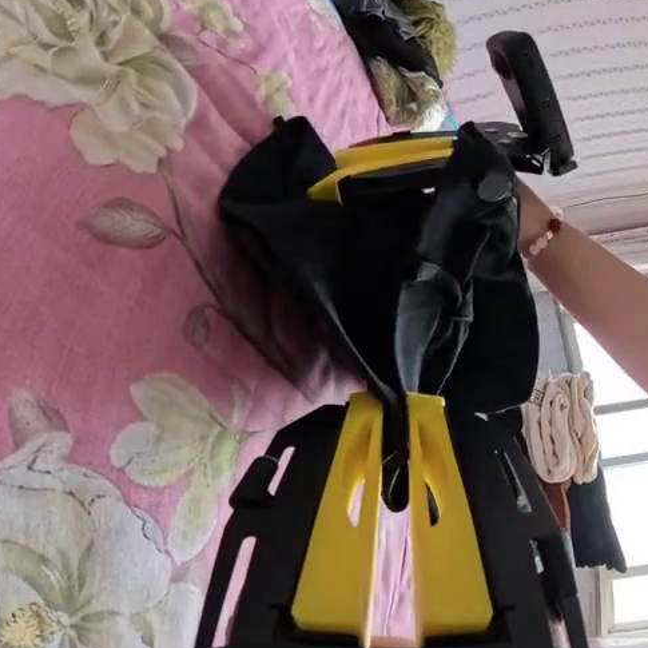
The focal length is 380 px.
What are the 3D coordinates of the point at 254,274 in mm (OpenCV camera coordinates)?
(-38, -27, 204)

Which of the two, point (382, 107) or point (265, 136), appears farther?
point (382, 107)

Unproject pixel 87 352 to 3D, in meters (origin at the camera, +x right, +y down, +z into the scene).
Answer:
(-0.082, 0.006, 0.118)

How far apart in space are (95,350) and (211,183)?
0.392 feet

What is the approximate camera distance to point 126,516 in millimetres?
112

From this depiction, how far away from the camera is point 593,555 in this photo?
0.721 m

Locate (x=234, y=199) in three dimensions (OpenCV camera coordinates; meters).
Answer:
(-0.049, -0.067, 0.200)

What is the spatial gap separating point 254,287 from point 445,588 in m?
0.172

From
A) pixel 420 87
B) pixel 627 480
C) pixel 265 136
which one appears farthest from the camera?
pixel 627 480

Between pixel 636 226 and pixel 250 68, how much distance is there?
274.0 centimetres

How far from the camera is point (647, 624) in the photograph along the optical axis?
1.028 meters

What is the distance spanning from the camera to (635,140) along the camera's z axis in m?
1.481

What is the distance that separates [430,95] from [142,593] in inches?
27.93

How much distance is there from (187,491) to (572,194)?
2500mm

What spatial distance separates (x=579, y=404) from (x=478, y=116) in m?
1.553

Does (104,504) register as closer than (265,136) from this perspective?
Yes

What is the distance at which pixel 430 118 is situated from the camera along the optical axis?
59.4 cm

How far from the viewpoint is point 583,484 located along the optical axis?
811mm

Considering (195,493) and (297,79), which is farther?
(297,79)

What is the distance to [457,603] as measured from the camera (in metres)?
0.052

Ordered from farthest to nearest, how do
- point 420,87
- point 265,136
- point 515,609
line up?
point 420,87 → point 265,136 → point 515,609

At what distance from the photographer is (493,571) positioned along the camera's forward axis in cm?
5.7

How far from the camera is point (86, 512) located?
0.330 ft
